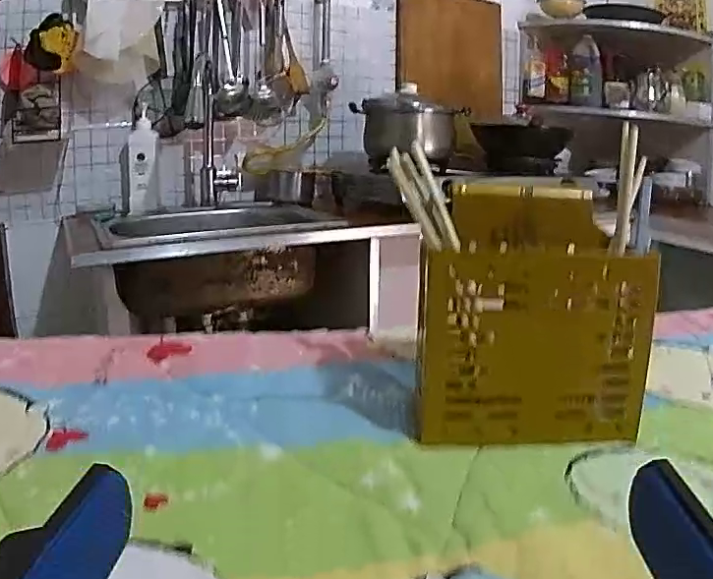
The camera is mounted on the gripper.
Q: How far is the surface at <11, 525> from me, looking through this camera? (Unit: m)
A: 0.268 metres
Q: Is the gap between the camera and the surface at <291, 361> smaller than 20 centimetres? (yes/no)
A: no
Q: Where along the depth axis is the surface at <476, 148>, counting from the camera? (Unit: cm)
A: 178.6 centimetres
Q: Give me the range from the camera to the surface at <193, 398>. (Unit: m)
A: 0.429 metres
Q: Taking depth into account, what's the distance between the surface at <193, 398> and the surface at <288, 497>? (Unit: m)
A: 0.144 metres
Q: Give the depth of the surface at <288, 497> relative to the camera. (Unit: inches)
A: 12.4 inches
